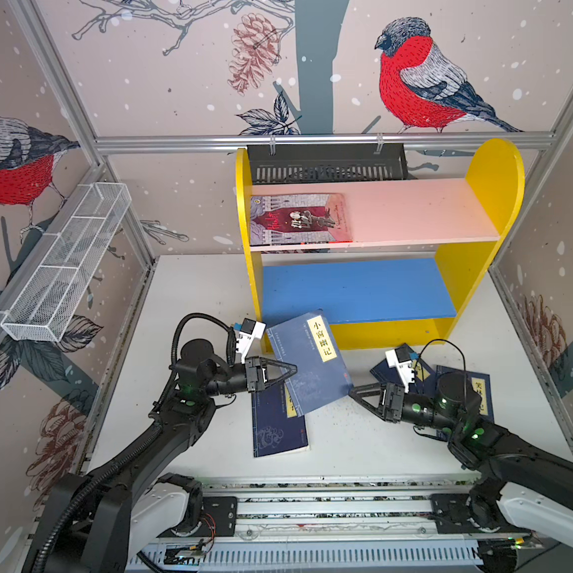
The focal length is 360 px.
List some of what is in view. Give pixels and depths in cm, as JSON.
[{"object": "red illustrated book", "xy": [275, 220], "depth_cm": 71.7}, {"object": "white wire mesh basket", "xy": [82, 234], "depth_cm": 85.4}]
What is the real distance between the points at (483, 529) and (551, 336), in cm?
53.8
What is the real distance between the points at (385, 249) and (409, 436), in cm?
63.4
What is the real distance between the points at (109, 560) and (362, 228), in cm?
62.4
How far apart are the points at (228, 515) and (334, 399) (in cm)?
32.5
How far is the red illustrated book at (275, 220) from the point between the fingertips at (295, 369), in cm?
30.4
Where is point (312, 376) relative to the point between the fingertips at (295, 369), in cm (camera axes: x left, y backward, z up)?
-3.3, 0.2, -1.4
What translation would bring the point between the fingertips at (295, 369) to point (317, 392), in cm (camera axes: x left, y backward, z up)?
-4.3, 1.1, -4.3
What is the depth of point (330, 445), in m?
0.833
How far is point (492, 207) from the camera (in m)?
0.763
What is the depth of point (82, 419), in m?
0.919
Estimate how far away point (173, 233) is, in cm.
120.1
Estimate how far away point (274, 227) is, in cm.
70.7
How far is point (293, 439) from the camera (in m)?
0.833
